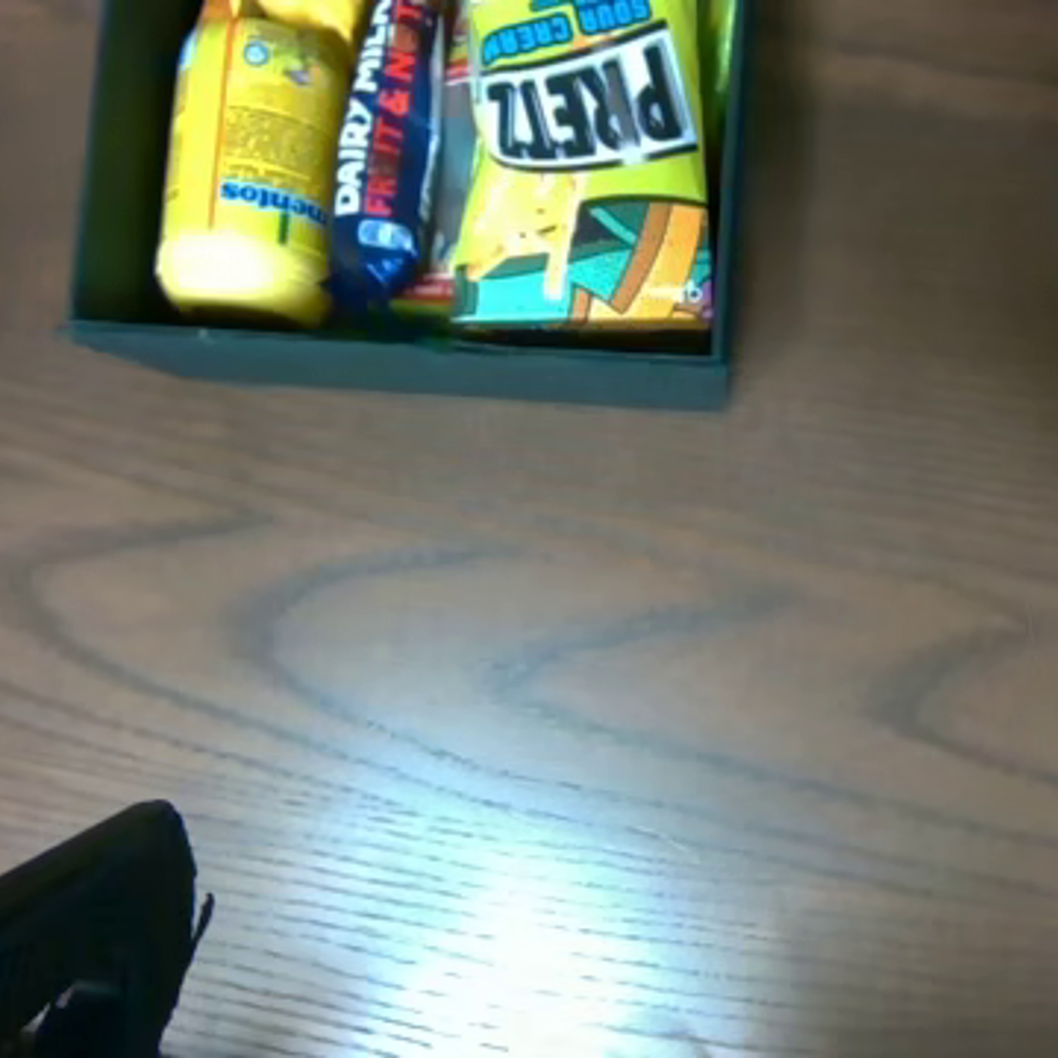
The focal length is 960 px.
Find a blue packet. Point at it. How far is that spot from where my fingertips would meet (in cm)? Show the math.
Where the fingertips would meet: at (638, 875), depth ≈ 9.5 cm
Blue packet: at (392, 116), depth ≈ 30.5 cm
Ahead = object depth − fingertip depth = 30.5 − 9.5 = 21.0 cm
Right of the fingertips ≈ -8.0 cm
Down from the fingertips ≈ -16.6 cm
Total distance = √(ahead² + right² + down²) = √(21.0² + (-8.0)² + (-16.6)²) = 27.9 cm
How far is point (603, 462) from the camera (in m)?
0.347
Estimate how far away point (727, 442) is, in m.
0.345
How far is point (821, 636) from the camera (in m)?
0.339
